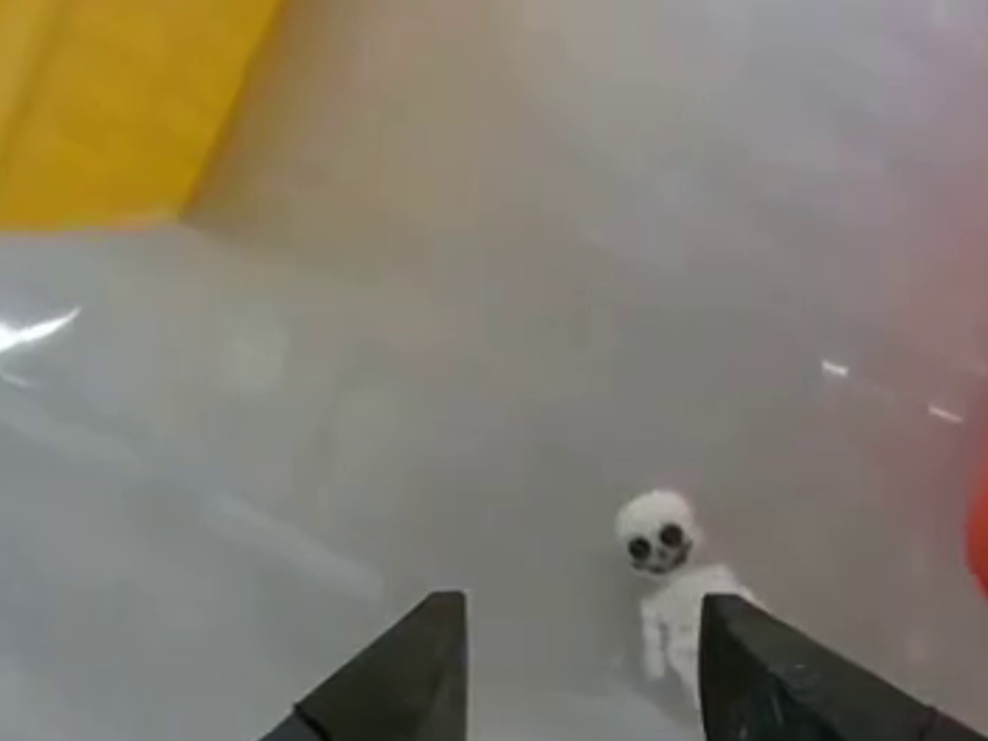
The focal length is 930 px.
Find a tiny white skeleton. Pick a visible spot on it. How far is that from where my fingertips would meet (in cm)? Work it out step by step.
Where the fingertips would meet: pixel (610, 652), depth ≈ 10.9 cm
Tiny white skeleton: pixel (657, 522), depth ≈ 14.0 cm
Ahead = object depth - fingertip depth = 14.0 - 10.9 = 3.1 cm
Right of the fingertips ≈ 1.0 cm
Down from the fingertips ≈ -1.4 cm
Straight-line distance = sqrt(ahead^2 + right^2 + down^2) = sqrt(3.1^2 + 1.0^2 + (-1.4)^2) = 3.5 cm
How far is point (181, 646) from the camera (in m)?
0.158
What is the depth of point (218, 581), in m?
0.155
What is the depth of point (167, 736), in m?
0.159
